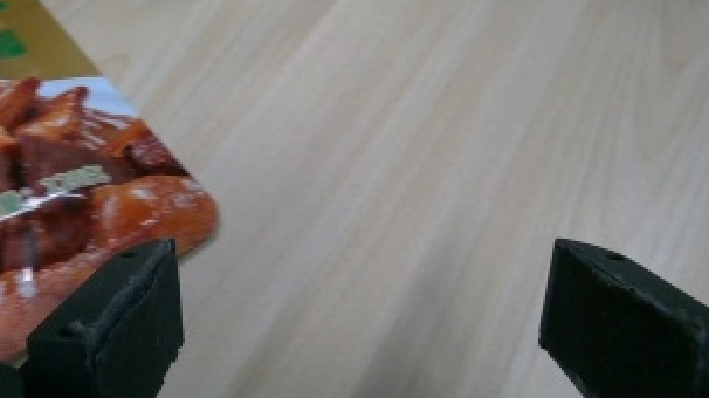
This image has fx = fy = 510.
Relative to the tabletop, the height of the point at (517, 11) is 0 millimeters.
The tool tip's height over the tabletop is 30 millimeters.
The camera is 137 millimeters above the tabletop.
